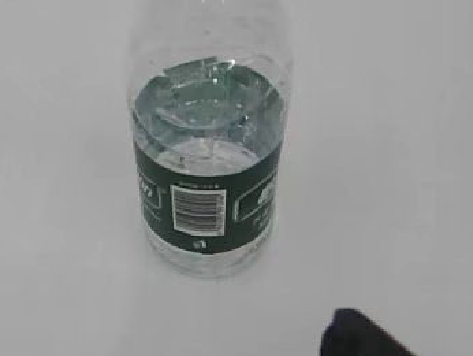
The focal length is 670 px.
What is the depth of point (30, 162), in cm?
36.0
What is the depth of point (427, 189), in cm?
33.1
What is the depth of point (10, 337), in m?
0.300
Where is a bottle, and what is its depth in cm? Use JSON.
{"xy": [209, 48], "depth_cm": 21.7}
